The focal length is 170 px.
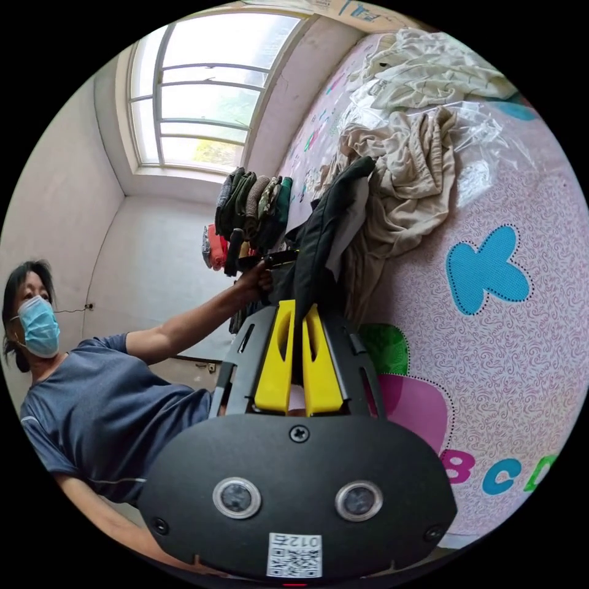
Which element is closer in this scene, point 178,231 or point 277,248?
point 277,248

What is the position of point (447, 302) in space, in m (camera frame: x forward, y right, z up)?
(0.165, 0.191, -0.003)

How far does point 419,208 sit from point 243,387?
318 millimetres

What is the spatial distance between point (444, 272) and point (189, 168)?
3798 millimetres

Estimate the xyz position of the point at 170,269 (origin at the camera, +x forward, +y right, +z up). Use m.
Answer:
(2.599, -2.267, 0.561)

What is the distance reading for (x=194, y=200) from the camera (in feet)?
9.317

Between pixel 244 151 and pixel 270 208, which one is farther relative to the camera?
pixel 244 151

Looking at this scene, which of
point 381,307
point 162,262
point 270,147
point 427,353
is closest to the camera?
point 427,353

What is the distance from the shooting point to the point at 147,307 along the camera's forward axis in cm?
234.9

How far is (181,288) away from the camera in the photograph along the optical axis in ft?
8.692

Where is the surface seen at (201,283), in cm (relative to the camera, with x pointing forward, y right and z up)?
(280.4, -168.2, 30.2)

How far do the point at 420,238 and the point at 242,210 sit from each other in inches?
37.80

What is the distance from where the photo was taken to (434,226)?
0.596ft

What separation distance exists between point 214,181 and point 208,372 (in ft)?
11.245

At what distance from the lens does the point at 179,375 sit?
237.8 cm

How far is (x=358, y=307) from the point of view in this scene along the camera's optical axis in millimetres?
317

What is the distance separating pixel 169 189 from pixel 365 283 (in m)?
4.001

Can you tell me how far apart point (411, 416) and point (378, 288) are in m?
0.213

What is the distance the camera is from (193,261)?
9.142ft

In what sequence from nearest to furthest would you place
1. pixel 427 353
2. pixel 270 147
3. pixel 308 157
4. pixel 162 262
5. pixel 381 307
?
pixel 427 353 → pixel 381 307 → pixel 308 157 → pixel 270 147 → pixel 162 262

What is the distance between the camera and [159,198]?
253.4cm

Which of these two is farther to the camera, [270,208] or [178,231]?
[178,231]

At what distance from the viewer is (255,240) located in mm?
1115
